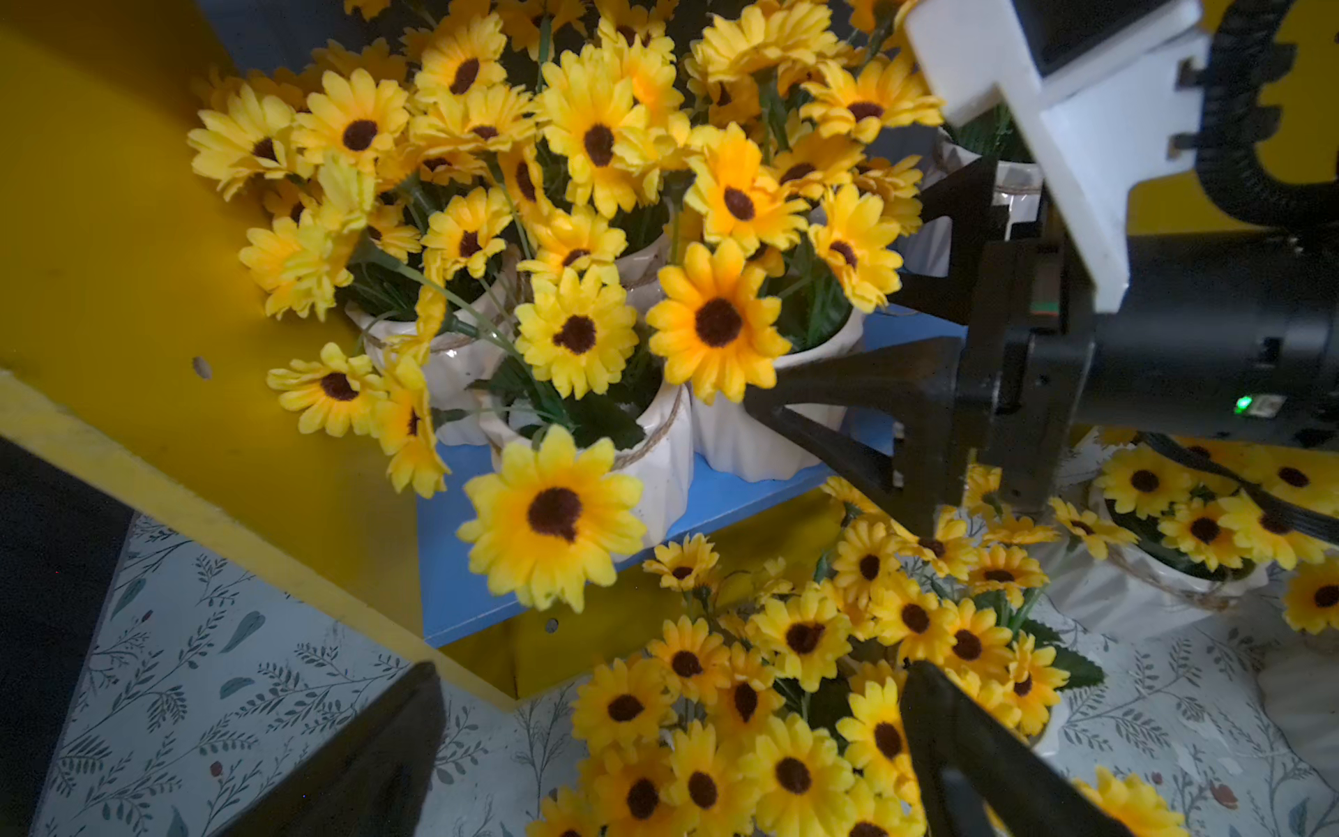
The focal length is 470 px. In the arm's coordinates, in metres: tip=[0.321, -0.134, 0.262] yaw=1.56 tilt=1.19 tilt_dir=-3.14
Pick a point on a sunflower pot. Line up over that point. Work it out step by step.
Sunflower pot: at (741, 448)
Where the gripper would land: (684, 756)
Error right in the image: about 0.031 m
Error up in the image: about 0.111 m
Image right, in the arm's axes = (cos(yaw), sin(yaw)) = (cos(1.56), sin(1.56)) = (0.011, 1.000)
Image up, in the arm's axes = (-sin(yaw), cos(yaw)) = (-1.000, 0.011)
Move = error right * image right + error up * image up = 0.031 * (0.011, 1.000) + 0.111 * (-1.000, 0.011) = (-0.111, 0.032) m
New position = tip + move = (0.321, -0.134) + (-0.111, 0.032) = (0.210, -0.102) m
Length of the move = sqrt((-0.111)^2 + 0.032^2) = 0.116 m
Lined up to begin with (within 0.02 m)? 0.116 >= 0.02, so no
